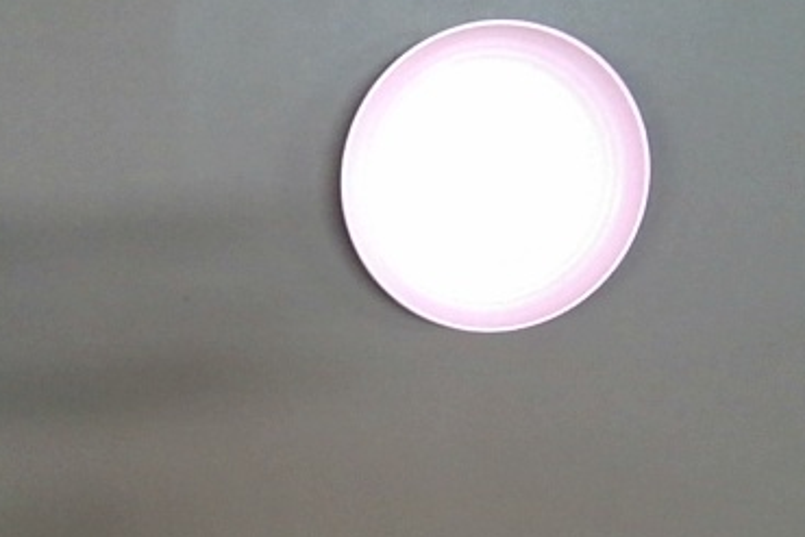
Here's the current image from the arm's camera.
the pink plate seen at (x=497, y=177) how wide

20.1 cm.

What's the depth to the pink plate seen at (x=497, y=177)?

55.2 cm.

